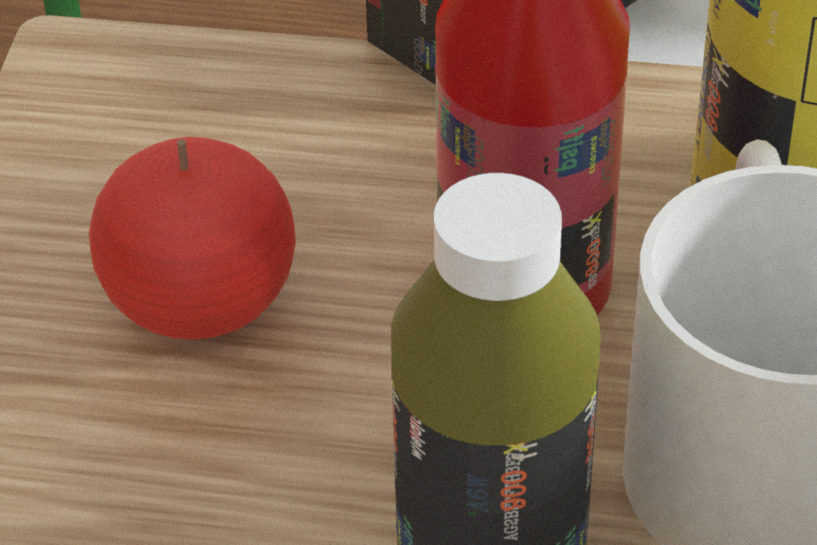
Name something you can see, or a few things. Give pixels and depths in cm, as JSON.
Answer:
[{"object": "mug", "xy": [708, 407], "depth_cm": 55.6}]

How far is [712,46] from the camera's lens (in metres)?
0.65

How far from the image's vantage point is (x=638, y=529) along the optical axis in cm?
61.1

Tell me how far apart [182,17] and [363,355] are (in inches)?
54.36

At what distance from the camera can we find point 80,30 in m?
0.77

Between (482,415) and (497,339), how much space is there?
2.0 centimetres

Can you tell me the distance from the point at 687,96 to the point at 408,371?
245 millimetres

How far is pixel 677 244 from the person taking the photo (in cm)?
59.5

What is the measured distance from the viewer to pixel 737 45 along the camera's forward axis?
2.068 ft

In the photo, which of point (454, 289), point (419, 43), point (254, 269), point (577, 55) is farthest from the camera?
point (419, 43)

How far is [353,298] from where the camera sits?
67.6 cm

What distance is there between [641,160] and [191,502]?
19.8 cm

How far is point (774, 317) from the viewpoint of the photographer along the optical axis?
0.63 meters

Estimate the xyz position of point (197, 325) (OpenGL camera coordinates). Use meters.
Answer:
(-0.062, -0.016, -0.640)

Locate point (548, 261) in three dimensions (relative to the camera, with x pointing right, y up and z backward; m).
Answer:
(0.033, 0.002, -0.511)

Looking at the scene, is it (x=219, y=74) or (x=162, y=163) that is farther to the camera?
(x=219, y=74)

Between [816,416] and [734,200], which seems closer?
[816,416]

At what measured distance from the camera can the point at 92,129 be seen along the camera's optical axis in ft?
2.41
